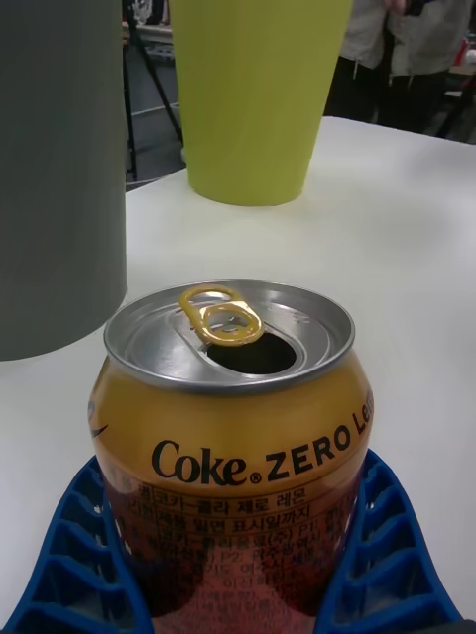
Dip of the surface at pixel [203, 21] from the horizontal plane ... 84°
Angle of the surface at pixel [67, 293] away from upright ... 17°
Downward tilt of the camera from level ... 32°
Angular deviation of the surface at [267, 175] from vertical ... 17°
